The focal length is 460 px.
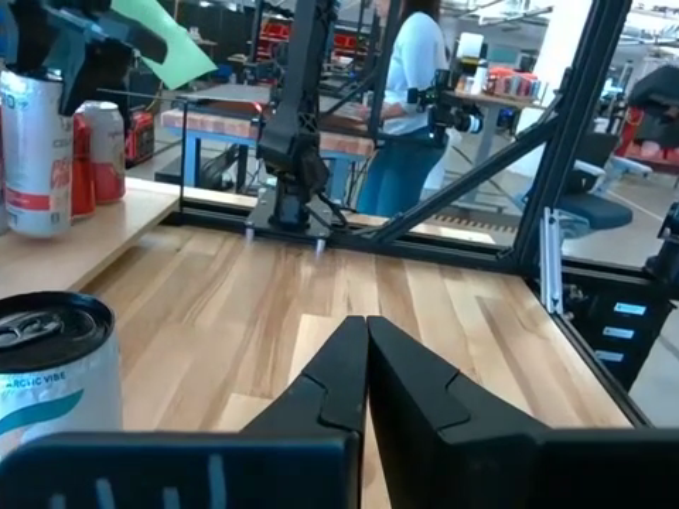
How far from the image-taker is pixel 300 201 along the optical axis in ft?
2.233

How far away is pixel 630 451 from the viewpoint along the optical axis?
1.40 inches

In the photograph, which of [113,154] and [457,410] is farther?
[113,154]

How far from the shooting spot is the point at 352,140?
1770 mm

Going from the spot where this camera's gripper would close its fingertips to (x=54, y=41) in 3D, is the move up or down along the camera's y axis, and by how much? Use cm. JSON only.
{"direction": "up", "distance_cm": 22.2}

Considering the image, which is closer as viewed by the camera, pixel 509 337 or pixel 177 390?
pixel 177 390

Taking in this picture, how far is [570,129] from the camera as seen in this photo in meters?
0.622

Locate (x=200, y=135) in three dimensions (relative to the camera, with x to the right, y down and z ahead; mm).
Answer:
(-536, -458, 1744)

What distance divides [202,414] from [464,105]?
5.084ft

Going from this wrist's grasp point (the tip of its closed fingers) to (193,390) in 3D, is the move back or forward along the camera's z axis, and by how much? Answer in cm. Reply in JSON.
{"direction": "forward", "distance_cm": 26.2}

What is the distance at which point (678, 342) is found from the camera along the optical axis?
2403mm

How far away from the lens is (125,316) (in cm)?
45.3

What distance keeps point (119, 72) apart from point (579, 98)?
0.554m

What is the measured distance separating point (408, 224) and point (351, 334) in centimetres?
60.8

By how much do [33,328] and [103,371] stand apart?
0.031m

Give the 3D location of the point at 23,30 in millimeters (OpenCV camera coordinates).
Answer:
(-286, -203, 403)

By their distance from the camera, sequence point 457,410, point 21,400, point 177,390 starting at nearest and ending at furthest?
point 457,410, point 21,400, point 177,390

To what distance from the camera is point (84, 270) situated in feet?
1.417

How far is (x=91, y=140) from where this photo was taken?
53.1 cm

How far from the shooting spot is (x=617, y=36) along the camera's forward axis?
578 mm

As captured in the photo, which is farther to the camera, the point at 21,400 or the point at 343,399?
the point at 21,400

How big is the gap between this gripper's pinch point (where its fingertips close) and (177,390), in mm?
308

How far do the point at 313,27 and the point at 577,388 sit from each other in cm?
51.9

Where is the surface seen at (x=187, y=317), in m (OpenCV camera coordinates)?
(-0.158, 0.065, 0.468)

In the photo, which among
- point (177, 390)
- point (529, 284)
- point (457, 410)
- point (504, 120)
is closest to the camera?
point (457, 410)

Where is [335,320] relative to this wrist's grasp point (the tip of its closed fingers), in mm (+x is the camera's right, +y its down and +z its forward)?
(-11, 53, 400)

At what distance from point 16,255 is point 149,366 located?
0.616 feet
